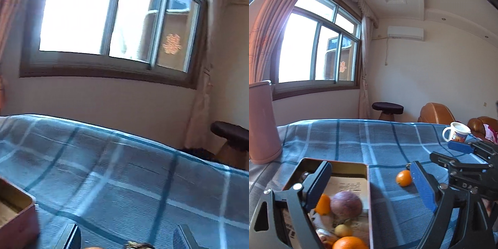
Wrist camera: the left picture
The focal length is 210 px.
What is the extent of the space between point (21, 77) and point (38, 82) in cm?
11.5

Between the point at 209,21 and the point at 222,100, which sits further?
the point at 222,100

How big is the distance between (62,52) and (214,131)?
1.51 metres

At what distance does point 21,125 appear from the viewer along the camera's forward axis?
1.467 feet

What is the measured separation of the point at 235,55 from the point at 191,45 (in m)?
0.58

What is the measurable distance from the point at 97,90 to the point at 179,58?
3.739ft

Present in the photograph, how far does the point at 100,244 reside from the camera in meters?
0.22

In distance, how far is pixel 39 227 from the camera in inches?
8.52

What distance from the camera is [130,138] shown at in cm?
41.1

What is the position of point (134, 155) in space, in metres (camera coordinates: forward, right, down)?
(0.381, 0.018, 0.056)

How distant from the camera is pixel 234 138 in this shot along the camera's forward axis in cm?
175.6

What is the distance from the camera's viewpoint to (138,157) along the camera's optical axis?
0.38 metres

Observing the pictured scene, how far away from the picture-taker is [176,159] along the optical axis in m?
0.37

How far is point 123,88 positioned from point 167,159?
1.30 metres

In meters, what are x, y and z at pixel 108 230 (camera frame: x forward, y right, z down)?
(0.246, -0.020, 0.136)

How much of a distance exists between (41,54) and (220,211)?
1.22 m

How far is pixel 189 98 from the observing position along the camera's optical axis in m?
2.27

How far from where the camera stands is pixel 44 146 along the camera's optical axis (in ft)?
1.32

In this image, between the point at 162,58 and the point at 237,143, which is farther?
the point at 162,58

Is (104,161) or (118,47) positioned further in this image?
(118,47)

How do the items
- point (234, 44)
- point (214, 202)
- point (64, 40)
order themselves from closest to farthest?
point (214, 202) → point (64, 40) → point (234, 44)

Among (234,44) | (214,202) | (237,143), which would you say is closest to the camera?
(214,202)

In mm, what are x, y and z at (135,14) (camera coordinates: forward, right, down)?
(1596, 90, -939)
